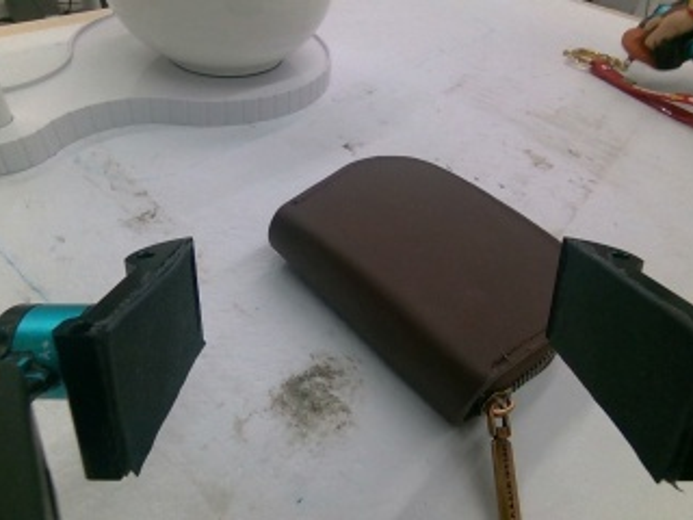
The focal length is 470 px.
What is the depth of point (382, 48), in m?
0.39
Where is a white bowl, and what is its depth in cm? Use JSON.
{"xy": [219, 37], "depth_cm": 25.1}
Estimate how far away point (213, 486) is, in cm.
13.2
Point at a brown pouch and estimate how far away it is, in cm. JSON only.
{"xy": [419, 254], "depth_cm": 17.3}
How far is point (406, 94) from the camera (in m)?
0.33
